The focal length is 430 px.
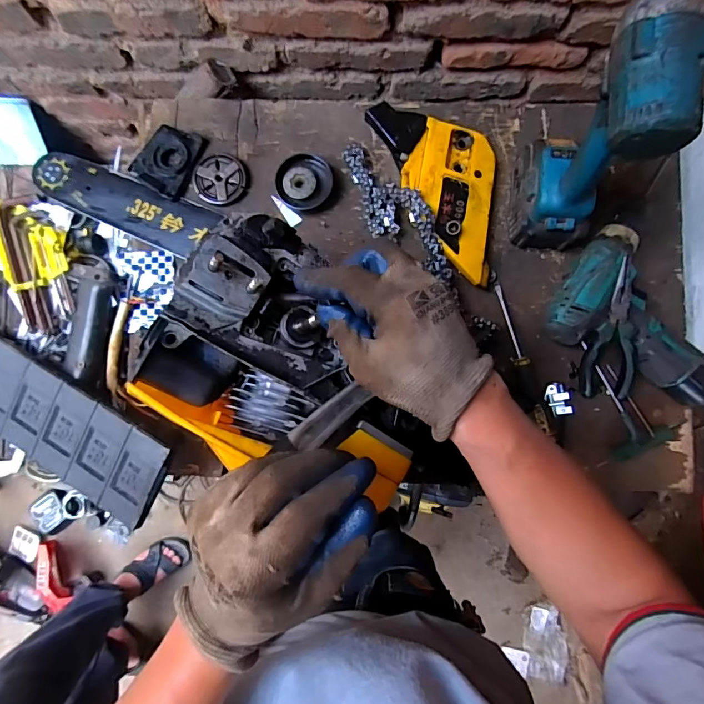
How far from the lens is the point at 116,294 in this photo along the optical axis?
1.737 ft

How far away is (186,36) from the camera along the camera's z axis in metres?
0.652

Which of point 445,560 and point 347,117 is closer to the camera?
point 347,117

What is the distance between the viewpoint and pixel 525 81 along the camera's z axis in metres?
0.762

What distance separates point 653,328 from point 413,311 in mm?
366

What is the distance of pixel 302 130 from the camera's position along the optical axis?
1.837 ft

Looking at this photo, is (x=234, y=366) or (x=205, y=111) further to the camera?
(x=205, y=111)

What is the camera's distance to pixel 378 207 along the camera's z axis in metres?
0.529

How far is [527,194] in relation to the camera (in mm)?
486

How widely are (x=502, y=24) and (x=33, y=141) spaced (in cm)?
85.3

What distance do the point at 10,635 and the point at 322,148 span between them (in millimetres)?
1778

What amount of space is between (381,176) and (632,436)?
0.431 meters

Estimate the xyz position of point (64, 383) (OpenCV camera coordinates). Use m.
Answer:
(-0.328, 0.036, 0.495)

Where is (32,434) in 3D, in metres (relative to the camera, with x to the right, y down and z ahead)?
(-0.370, 0.096, 0.502)

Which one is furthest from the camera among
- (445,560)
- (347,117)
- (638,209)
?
(445,560)

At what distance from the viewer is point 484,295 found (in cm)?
53.4

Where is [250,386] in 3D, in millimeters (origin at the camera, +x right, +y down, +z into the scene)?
(-85, 29, 363)

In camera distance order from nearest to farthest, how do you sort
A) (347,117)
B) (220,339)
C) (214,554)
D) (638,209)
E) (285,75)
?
(214,554)
(220,339)
(638,209)
(347,117)
(285,75)

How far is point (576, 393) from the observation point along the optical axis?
0.517 meters

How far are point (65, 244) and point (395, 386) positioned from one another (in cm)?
50.1

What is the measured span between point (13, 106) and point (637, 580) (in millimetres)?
1122

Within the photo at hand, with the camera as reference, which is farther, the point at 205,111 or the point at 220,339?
the point at 205,111

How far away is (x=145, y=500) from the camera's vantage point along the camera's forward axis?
464 millimetres
